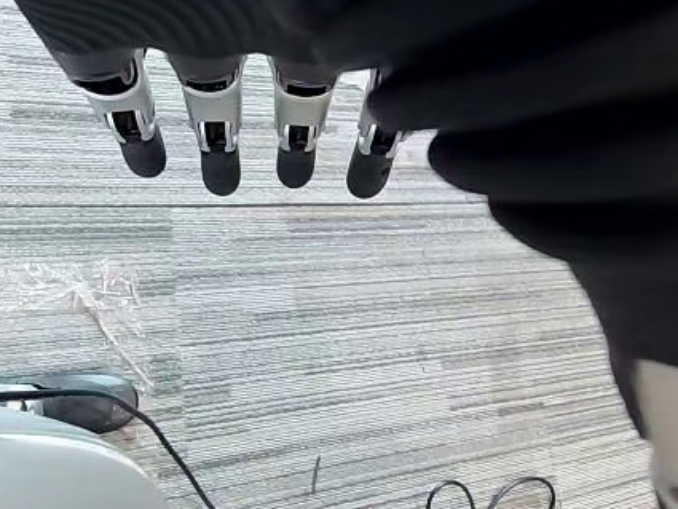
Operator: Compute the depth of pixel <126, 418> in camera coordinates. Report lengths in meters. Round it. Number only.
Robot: 0.53
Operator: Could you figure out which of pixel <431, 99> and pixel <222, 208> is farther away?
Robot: pixel <222, 208>
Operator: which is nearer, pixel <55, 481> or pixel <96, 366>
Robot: pixel <55, 481>
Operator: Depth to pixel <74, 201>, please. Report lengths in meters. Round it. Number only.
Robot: 0.54
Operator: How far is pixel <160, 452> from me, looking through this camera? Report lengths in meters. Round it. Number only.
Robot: 0.56
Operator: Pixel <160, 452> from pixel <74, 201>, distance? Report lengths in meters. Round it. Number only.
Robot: 0.31
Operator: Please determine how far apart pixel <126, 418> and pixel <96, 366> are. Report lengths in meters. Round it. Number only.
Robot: 0.07
